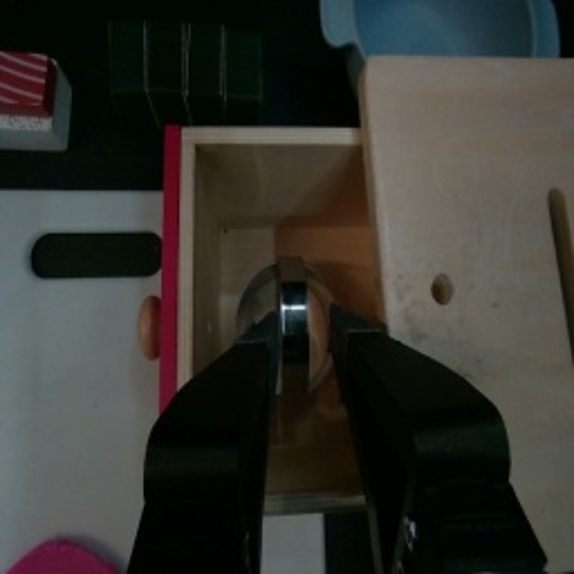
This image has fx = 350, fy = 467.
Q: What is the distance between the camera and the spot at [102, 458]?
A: 8.1 inches.
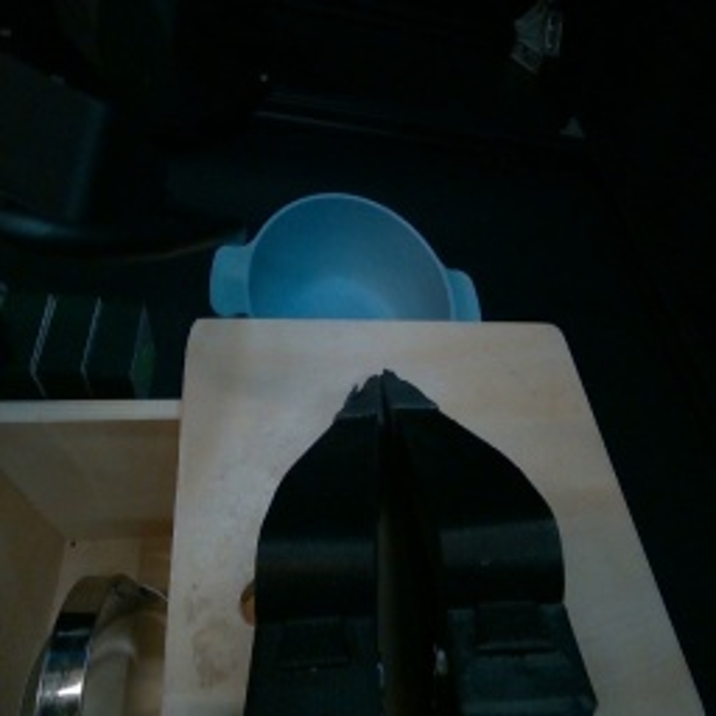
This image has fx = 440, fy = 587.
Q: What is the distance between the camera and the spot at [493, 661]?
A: 2.6 inches.
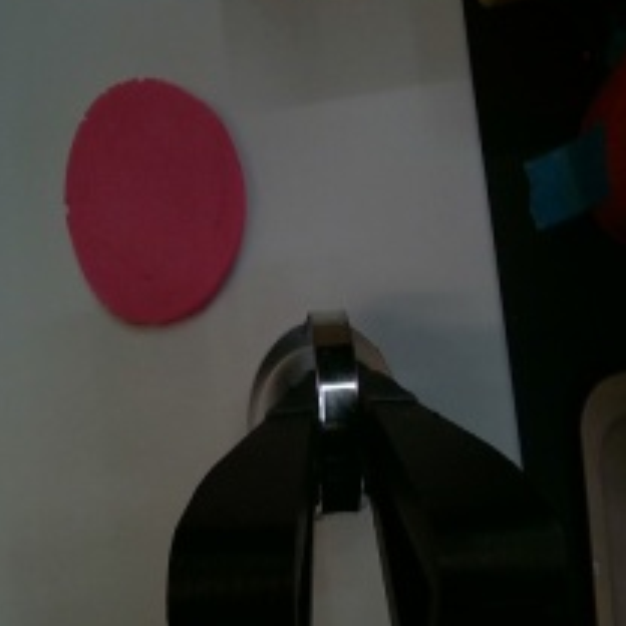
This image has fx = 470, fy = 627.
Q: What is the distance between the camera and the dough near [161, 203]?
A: 8.2 inches.
